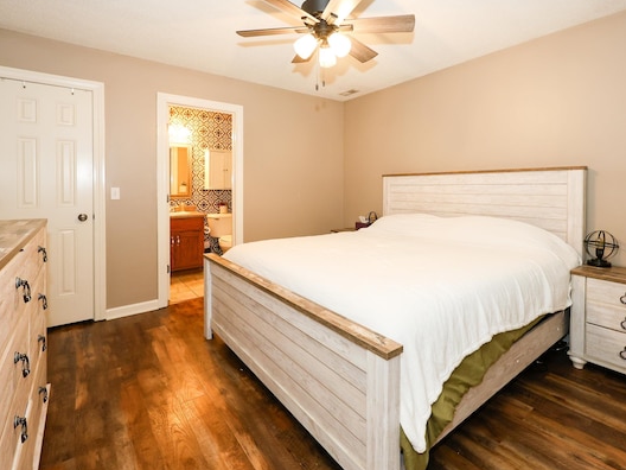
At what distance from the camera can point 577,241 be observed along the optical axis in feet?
8.38

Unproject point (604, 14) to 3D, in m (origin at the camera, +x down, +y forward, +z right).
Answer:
(-1.59, 2.43, 2.11)

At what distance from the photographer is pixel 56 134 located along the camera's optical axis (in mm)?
3267

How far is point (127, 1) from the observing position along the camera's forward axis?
2534mm

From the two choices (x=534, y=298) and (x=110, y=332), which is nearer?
(x=534, y=298)

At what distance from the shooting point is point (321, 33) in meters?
2.09

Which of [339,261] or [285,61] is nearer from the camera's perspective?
[339,261]

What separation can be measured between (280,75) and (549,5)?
8.37ft

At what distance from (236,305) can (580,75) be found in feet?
10.1

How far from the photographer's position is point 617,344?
7.06ft

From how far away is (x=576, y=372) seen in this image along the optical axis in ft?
7.63

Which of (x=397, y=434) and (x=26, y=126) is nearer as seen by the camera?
(x=397, y=434)

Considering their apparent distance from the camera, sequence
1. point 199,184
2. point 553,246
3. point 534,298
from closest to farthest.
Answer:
point 534,298, point 553,246, point 199,184

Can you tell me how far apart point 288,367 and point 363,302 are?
0.62 meters

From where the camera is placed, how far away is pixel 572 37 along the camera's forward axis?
2.62 meters

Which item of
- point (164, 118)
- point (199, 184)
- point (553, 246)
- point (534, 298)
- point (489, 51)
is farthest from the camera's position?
point (199, 184)

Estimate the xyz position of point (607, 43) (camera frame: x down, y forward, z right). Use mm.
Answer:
(-1391, 2436, 2143)

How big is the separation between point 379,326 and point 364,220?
10.6 feet

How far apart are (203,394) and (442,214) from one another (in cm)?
263

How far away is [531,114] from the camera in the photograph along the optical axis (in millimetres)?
2910

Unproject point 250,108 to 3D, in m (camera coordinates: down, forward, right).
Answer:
(-1.47, 4.22, -0.71)

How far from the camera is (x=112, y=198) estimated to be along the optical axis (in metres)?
3.52

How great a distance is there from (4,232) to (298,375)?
56.0 inches
